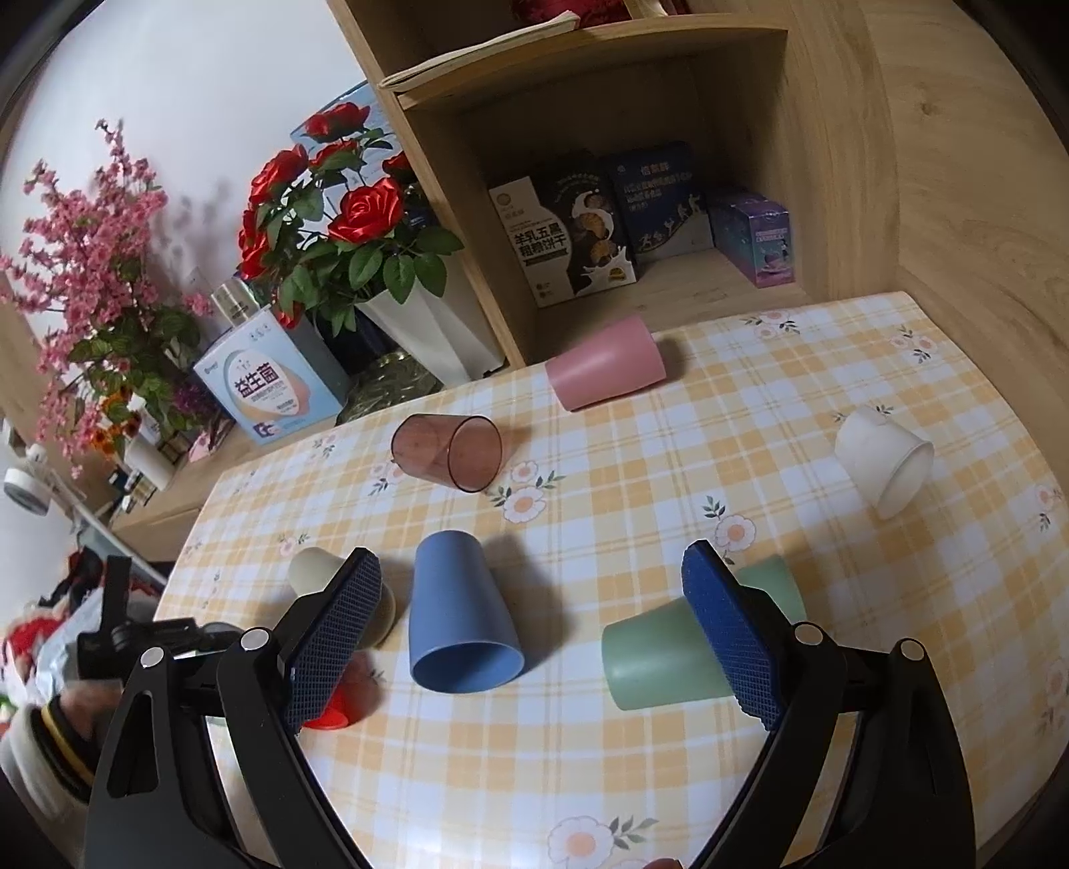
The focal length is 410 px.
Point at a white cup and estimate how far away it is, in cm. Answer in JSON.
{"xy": [882, 461], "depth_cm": 19.8}
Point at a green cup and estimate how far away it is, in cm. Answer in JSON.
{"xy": [667, 654], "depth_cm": 17.3}
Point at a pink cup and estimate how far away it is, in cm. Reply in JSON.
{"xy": [604, 364], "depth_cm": 37.7}
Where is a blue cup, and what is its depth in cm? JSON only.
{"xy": [462, 615], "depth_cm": 22.5}
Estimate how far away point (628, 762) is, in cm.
18.2
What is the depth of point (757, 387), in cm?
34.8
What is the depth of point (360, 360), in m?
0.766
